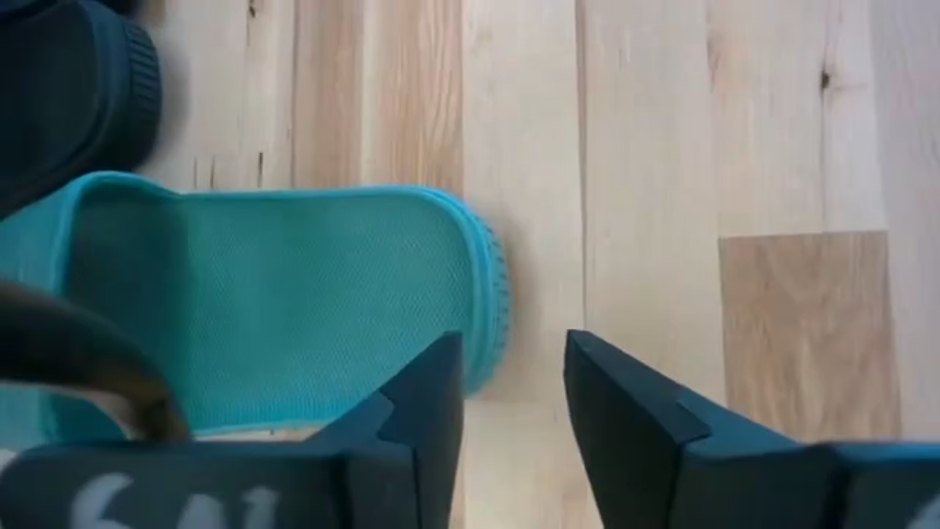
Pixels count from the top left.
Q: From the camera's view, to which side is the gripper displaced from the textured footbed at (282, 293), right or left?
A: right
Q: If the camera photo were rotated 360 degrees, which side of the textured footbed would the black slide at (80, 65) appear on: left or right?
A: left
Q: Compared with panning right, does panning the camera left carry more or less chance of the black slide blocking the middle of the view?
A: more
